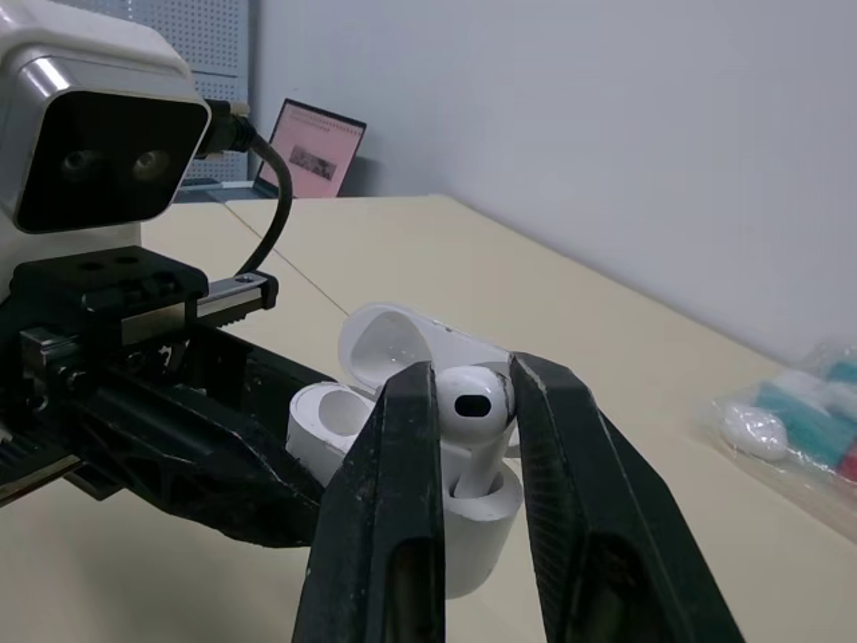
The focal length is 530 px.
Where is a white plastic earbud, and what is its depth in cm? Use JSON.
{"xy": [470, 402], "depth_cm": 9.3}
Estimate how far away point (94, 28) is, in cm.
10.6
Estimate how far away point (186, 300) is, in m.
0.138
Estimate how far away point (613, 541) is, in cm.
5.9
